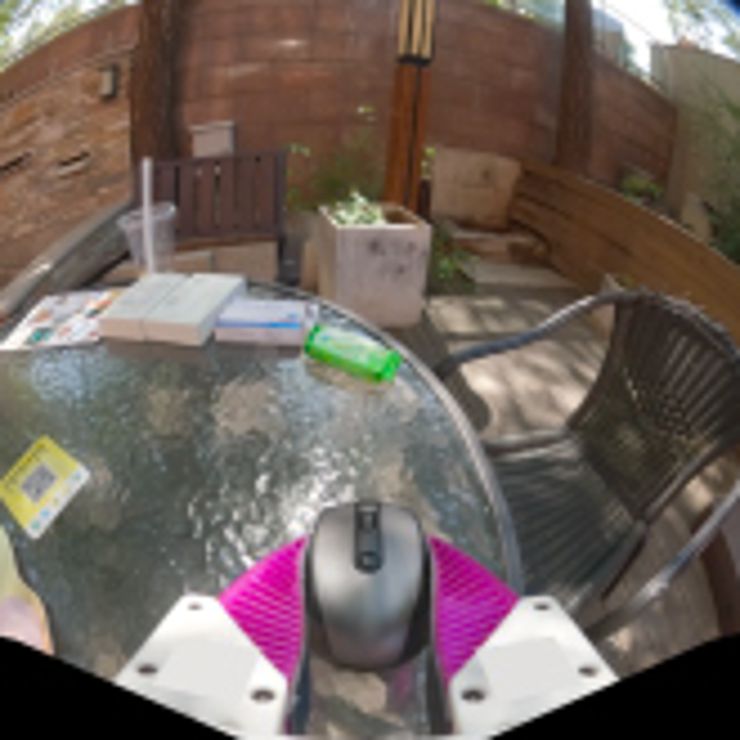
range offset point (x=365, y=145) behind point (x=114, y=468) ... 2.64 metres.
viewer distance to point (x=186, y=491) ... 0.25 metres.
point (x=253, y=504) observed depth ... 0.25 metres.
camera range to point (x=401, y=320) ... 1.87 metres.
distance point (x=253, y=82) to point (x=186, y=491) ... 3.29 metres.
